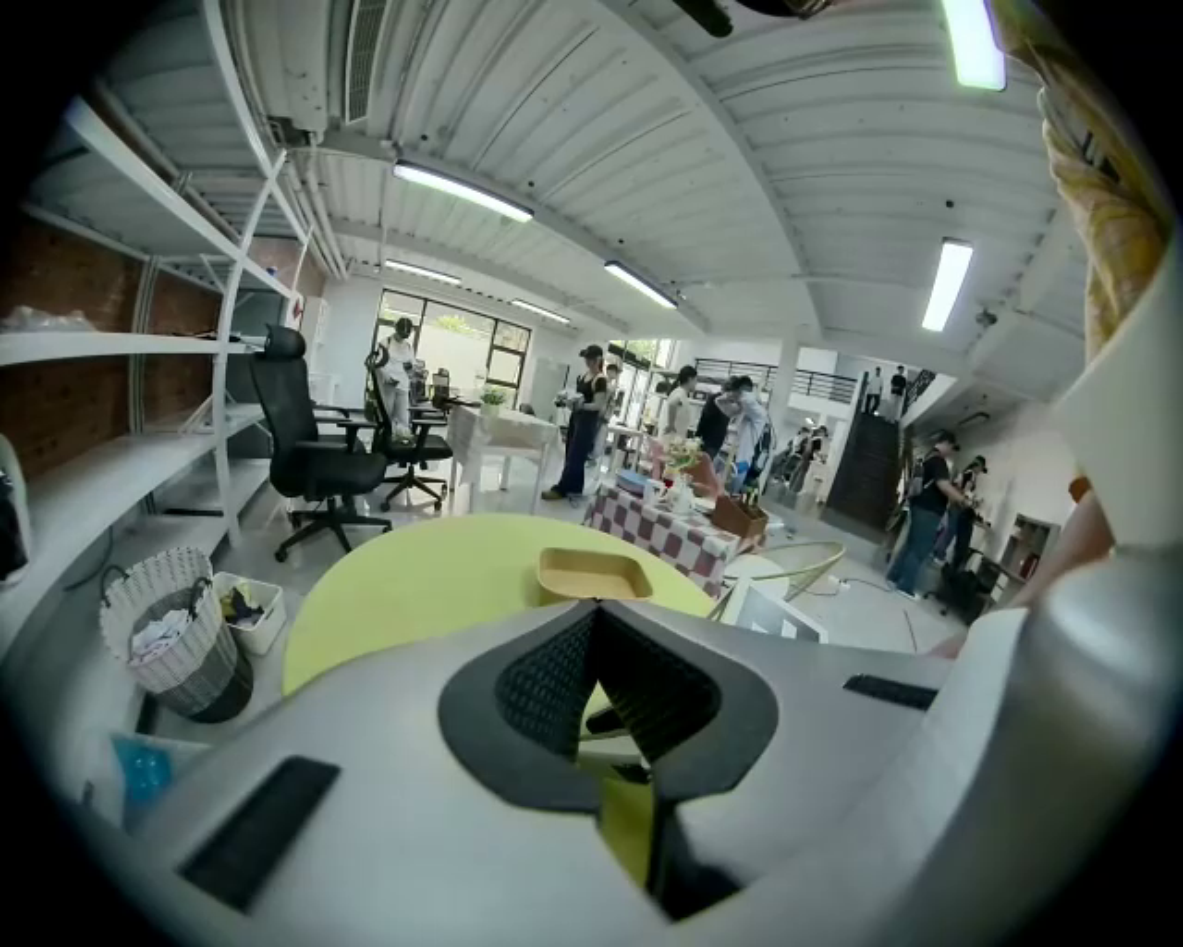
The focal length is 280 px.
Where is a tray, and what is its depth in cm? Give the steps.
Pixel: (568, 574)
Edge pixels: (538, 574), (644, 574)
Span in the image = 644 − 538 = 106 px
Real span ≈ 17.1 cm
Depth = focal length × real span ÷ span in the image = 280 × 17.1 ÷ 106 = 45.2 cm
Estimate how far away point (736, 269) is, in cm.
262.9
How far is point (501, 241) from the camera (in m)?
3.113
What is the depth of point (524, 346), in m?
5.415
